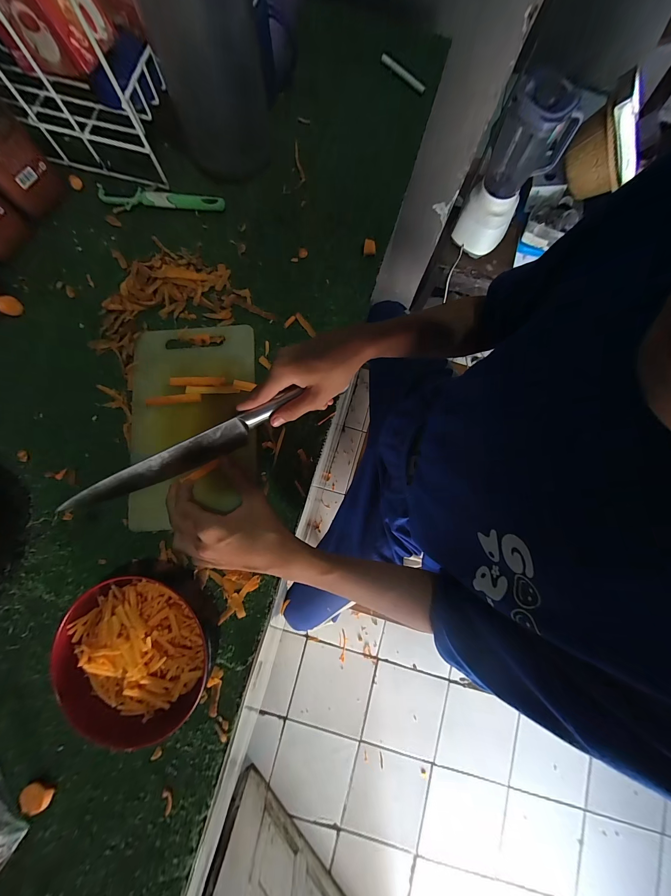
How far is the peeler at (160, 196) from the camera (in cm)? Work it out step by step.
Edges: (98, 197), (225, 207)
Physical span ≈ 18.0 cm
Apparent span = √((225 - 98)² + (207 - 197)²) = 127 px
Focal length ≈ 300 px
Depth = focal length × physical span / apparent span = 300 × 18.0 / 127 = 42.5 cm
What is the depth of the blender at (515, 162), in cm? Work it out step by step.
Edges: (564, 77), (463, 251)
Physical span ≈ 57.7 cm
Apparent span = √((564 - 463)² + (251 - 77)²) = 201 px
Depth = focal length × physical span / apparent span = 300 × 57.7 / 201 = 86.1 cm
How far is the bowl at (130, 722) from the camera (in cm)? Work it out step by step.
Edges: (131, 575), (131, 750)
Physical span ≈ 17.2 cm
Apparent span = 750 - 575 = 175 px
Depth = focal length × physical span / apparent span = 300 × 17.2 / 175 = 29.5 cm
